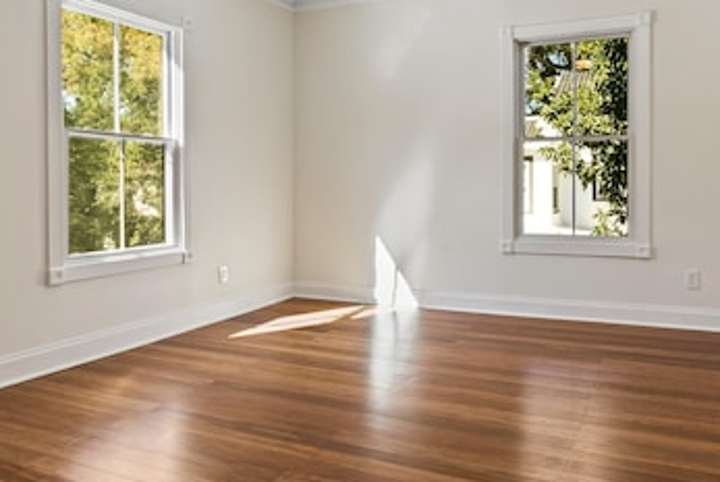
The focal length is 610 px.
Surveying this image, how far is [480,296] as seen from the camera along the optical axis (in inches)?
189

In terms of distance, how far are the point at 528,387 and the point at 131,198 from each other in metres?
2.75

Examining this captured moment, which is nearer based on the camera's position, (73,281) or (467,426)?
(467,426)

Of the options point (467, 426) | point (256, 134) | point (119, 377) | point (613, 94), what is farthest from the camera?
point (256, 134)

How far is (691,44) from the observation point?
3.88m

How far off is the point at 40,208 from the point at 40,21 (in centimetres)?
102

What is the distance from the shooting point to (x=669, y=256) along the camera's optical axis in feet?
13.5

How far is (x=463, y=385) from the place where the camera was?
124 inches

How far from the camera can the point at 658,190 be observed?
4.10 meters

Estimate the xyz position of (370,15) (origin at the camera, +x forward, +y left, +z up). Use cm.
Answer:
(503, -10, 194)

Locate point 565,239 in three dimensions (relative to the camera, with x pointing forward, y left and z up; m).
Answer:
(4.47, -1.56, 0.02)

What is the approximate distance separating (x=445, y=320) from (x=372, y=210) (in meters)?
1.20

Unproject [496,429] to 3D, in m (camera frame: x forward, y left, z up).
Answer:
(2.60, -0.58, -0.77)

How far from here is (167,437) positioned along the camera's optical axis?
2657 millimetres

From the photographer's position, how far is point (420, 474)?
2.24 meters

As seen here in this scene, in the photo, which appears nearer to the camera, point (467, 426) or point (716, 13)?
point (467, 426)

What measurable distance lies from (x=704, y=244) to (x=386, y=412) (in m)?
2.61

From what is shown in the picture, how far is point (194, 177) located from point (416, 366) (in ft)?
7.08

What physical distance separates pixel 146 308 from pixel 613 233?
10.9ft

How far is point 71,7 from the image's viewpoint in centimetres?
360

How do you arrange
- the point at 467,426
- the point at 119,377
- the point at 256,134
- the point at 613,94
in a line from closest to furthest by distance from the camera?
the point at 467,426 → the point at 119,377 → the point at 613,94 → the point at 256,134

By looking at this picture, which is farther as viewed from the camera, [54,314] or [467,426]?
[54,314]

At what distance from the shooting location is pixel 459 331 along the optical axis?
4.23 meters
